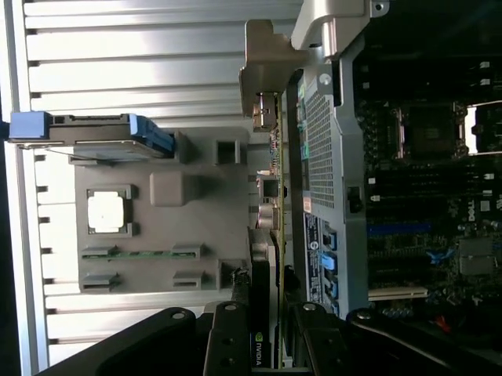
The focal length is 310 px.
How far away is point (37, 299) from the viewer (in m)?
0.40

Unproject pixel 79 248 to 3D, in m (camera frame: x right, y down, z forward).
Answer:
(-0.217, 0.072, 0.390)

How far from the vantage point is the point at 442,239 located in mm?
389

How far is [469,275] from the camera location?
1.279ft

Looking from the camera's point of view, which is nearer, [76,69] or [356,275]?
[356,275]

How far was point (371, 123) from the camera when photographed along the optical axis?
380mm

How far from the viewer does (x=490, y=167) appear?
1.272 ft

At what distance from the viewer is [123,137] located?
240 millimetres

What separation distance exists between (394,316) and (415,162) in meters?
0.19

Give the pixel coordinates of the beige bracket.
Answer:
(271, 62)

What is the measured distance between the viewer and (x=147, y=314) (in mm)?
399

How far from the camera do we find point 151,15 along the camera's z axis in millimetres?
391

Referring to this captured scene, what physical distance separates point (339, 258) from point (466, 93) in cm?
29.7

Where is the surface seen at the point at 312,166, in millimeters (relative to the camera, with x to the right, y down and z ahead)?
(66, -27, 329)

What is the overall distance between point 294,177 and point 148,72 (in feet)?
0.75

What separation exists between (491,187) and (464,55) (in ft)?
0.55

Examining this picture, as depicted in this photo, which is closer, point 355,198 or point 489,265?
point 355,198
